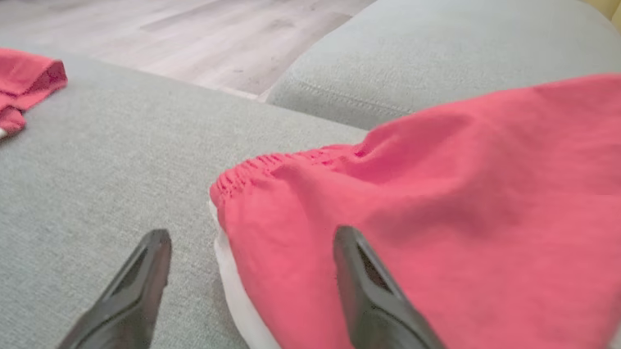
Question: distance camera the surface at [395, 145]
Roughly is fine. Reply in plain English.
Answer: About 15 cm from the camera.

Question: which is deeper the surface at [278, 7] or the surface at [541, 197]
Reply in plain English.
Answer: The more distant is the surface at [278, 7].

Question: If I'm looking through this camera, how far away is the surface at [509, 135]? Roughly is fine. Reply in plain English.
Answer: I'd say 14 cm.

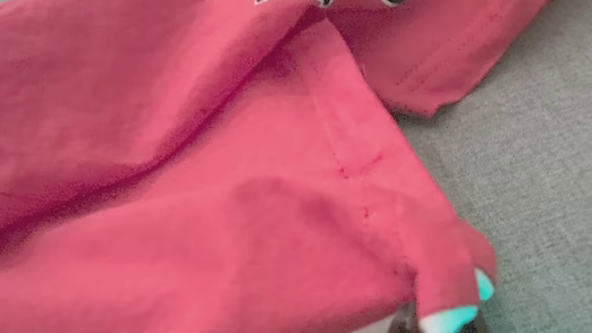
Question: distance camera the surface at [564, 102]
Roughly is fine. Reply in plain English.
Answer: About 17 cm from the camera.

Question: which is deeper the surface at [480, 142] or the surface at [262, 188]
Reply in plain English.
Answer: The more distant is the surface at [480, 142].

Question: If I'm looking through this camera, how far away is the surface at [33, 129]? Roughly is fine. Reply in plain English.
Answer: I'd say 18 cm.

